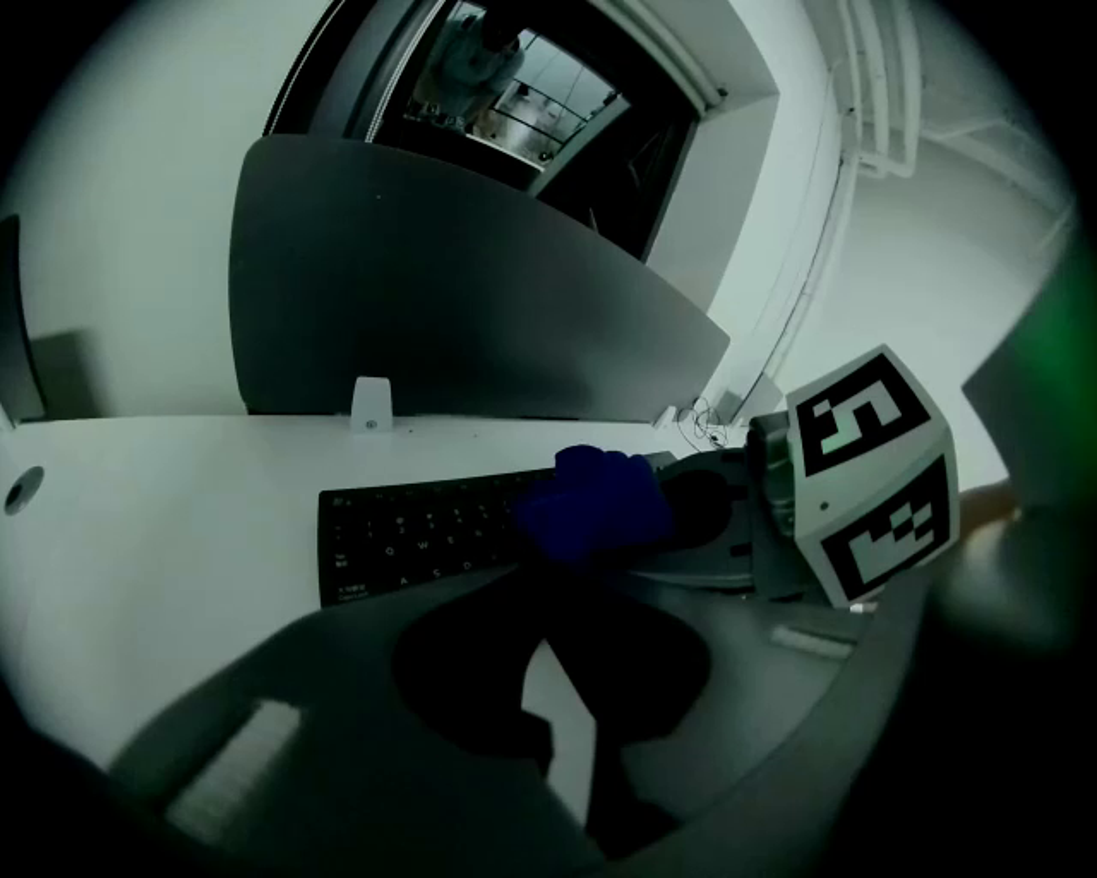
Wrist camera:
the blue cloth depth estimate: 13.1 cm
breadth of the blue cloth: 8.2 cm
